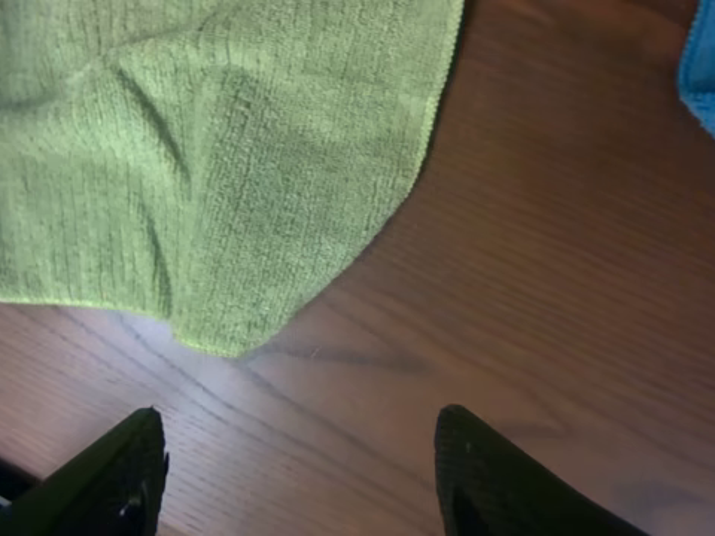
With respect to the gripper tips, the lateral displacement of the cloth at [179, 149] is 0.064 meters to the left.
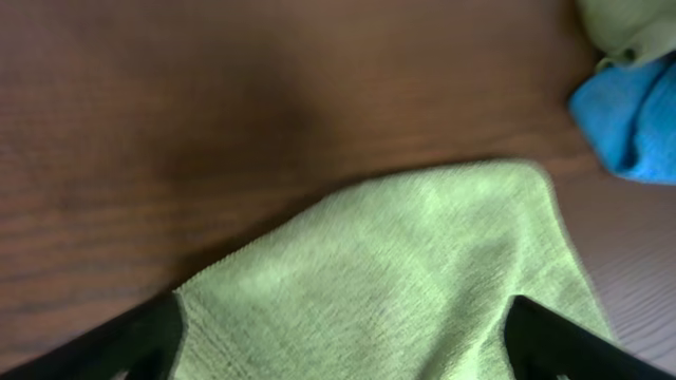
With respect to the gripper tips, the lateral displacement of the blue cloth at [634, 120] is 0.289 meters to the right.
